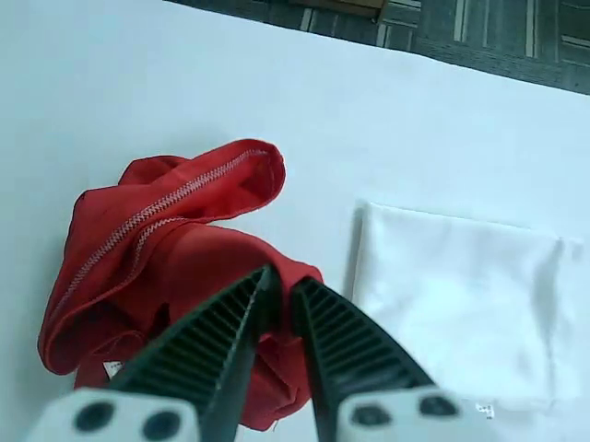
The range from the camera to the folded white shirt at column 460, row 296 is 326 mm.
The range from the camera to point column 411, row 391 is 80 mm.
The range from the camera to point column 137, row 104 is 367 mm.
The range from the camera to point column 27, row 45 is 374 mm.
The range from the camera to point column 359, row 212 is 357 mm.
